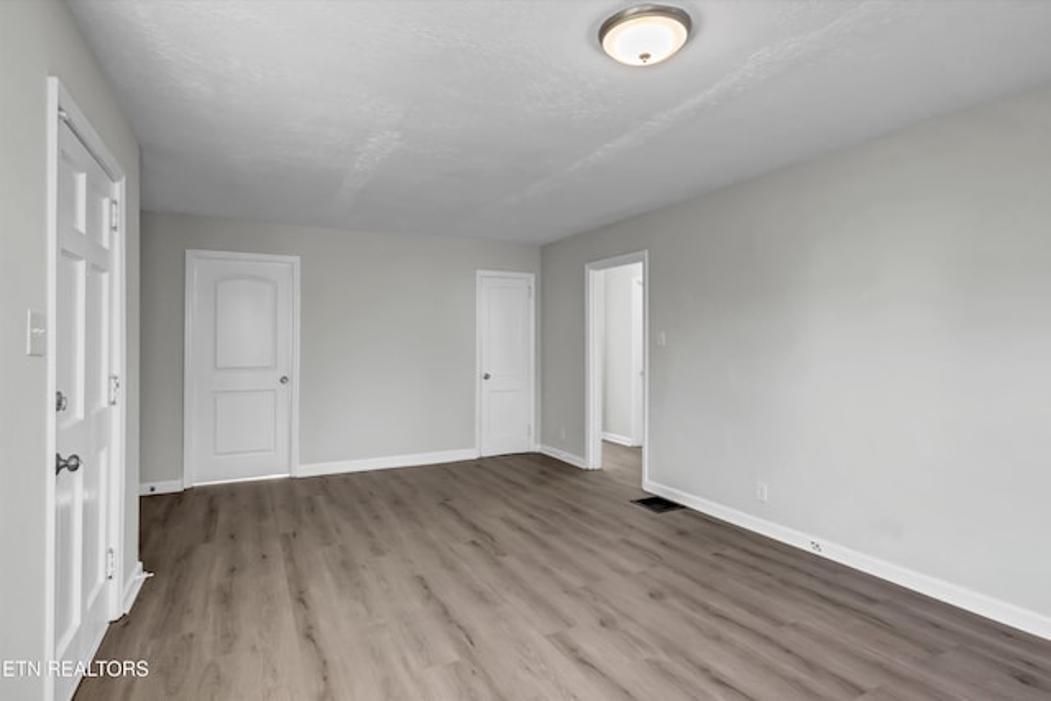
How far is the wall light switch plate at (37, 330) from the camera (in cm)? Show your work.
Opposite edges: (36, 310), (35, 357)
Actual size ≈ 13.3 cm
Apparent size = √((36 − 35)² + (357 − 310)²) = 47 px
Focal length ≈ 540 px
Depth = focal length × actual size ÷ apparent size = 540 × 13.3 ÷ 47 = 152.8 cm
